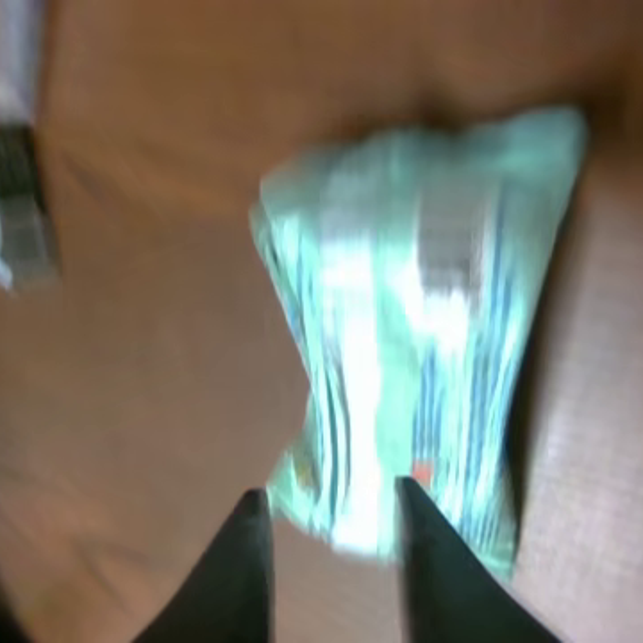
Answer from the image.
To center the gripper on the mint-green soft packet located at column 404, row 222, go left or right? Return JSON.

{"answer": "right"}

